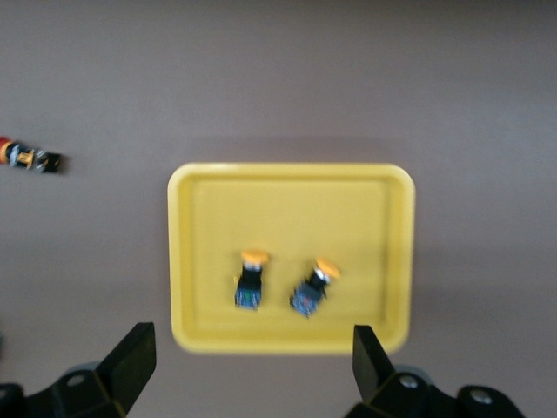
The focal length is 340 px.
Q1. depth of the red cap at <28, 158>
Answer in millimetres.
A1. ~454 millimetres.

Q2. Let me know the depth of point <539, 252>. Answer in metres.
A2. ~0.489 metres.

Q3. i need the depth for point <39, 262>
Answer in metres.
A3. ~0.492 metres.

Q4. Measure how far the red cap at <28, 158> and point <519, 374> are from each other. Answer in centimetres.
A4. ~77.7 centimetres.

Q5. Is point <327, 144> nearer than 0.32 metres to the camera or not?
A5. No.

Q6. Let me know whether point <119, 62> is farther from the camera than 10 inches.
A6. Yes.

